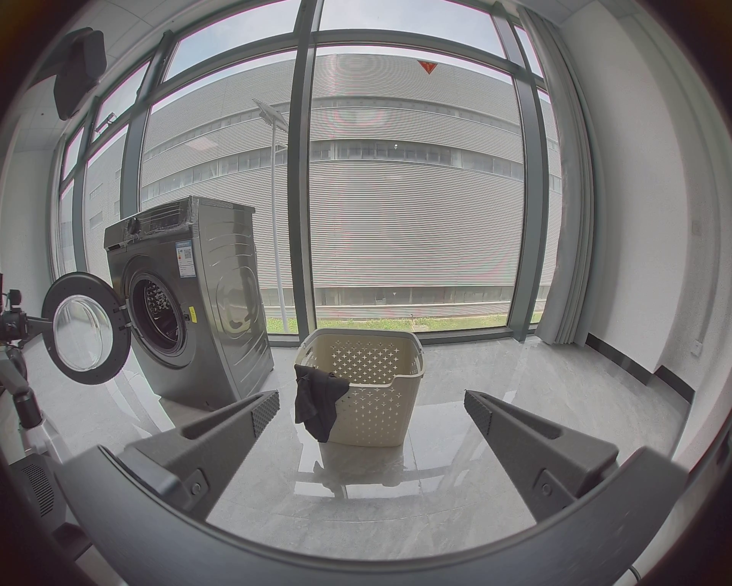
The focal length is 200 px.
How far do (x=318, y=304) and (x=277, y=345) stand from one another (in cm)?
39.5

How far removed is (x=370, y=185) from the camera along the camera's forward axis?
39.77 inches

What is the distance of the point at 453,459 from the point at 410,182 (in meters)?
1.29

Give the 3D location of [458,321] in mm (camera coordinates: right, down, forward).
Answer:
(644, 200, 1295)

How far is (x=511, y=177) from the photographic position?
99.9cm

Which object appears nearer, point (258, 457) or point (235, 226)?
point (258, 457)

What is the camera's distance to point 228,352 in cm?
60.8

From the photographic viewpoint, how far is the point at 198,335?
0.53 metres

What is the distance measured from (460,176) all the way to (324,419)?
52.95 inches

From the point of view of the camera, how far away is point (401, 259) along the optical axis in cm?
114.5

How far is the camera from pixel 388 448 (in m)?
0.58

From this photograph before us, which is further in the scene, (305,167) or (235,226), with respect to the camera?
(305,167)

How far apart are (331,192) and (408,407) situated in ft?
3.47

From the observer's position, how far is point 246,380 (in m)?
0.71

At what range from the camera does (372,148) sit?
0.94 m

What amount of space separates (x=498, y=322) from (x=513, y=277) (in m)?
0.36

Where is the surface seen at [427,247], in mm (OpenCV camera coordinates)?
(360, -270, 1127)

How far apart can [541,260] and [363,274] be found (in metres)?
1.16

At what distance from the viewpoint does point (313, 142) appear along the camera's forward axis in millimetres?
911

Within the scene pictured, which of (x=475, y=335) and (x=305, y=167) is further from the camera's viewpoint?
(x=475, y=335)

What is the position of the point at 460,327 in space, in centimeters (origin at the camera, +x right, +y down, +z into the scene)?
(66.9, 24.7, 131.0)

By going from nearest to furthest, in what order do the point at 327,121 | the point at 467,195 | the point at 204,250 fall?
1. the point at 204,250
2. the point at 327,121
3. the point at 467,195

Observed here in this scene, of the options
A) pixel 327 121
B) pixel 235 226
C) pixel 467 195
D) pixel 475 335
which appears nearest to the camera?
pixel 235 226
